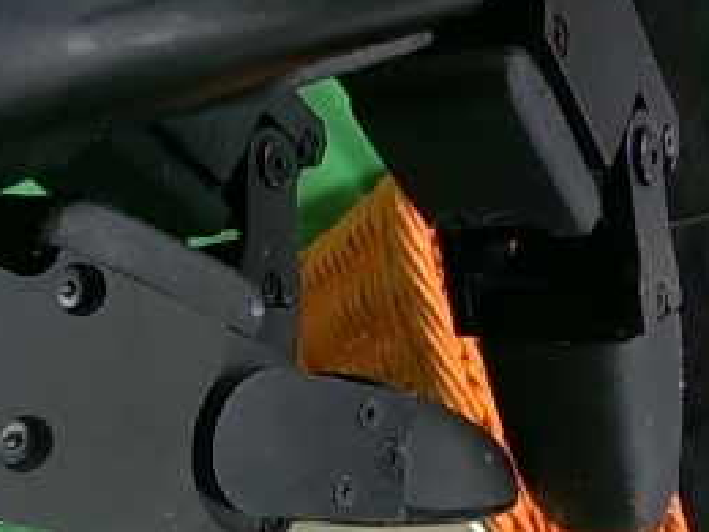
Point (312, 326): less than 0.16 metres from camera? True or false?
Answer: false
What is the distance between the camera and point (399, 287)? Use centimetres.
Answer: roughly 34.0 centimetres
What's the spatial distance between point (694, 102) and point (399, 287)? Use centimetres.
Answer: roughly 64.5 centimetres
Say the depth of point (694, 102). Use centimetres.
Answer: roughly 90.1 centimetres
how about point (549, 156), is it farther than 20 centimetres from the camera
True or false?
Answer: false
